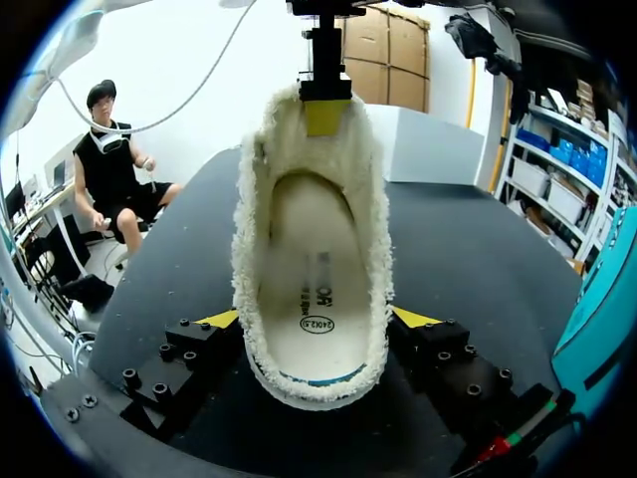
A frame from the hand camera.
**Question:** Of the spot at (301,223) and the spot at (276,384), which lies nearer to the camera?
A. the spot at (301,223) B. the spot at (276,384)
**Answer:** B. the spot at (276,384)

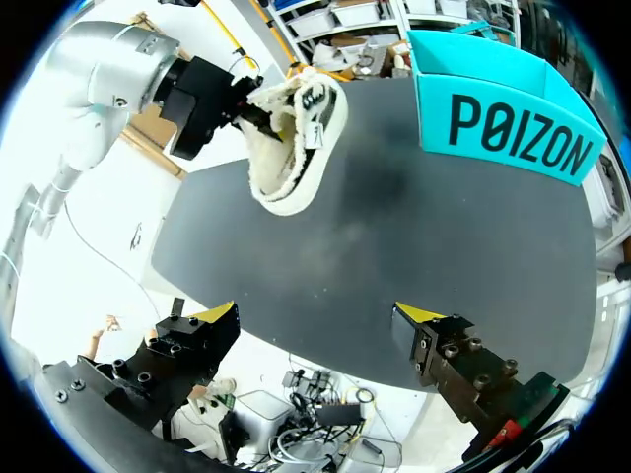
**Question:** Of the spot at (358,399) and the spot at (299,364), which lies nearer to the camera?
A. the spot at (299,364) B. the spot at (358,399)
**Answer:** B. the spot at (358,399)

